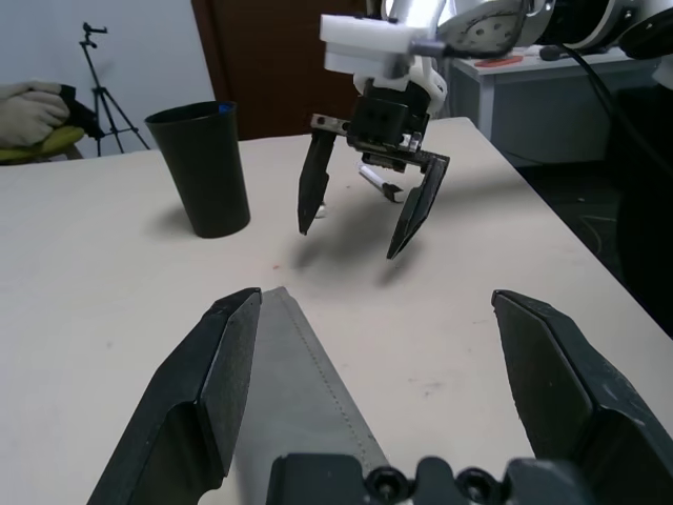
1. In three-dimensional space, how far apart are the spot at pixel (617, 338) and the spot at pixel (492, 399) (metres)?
0.086 metres
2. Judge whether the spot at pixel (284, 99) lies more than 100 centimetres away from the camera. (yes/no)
yes
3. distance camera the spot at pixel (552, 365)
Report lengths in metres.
0.086 metres
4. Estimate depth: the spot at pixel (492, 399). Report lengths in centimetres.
20.9 centimetres
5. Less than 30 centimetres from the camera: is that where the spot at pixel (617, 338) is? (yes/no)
yes
